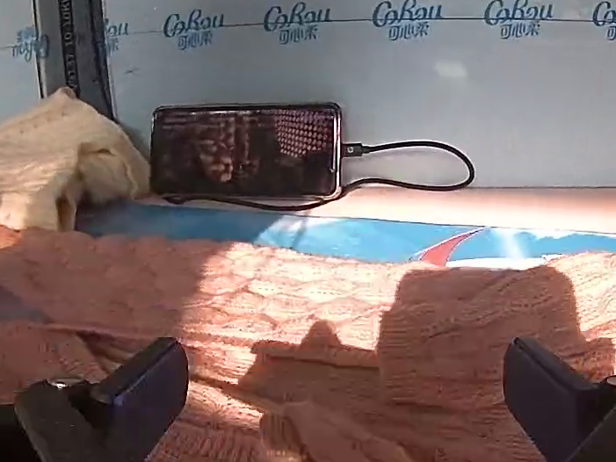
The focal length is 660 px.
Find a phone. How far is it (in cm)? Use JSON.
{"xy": [206, 151], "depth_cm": 51.9}
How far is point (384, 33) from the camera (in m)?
0.493
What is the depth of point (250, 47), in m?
0.509
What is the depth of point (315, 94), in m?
0.512
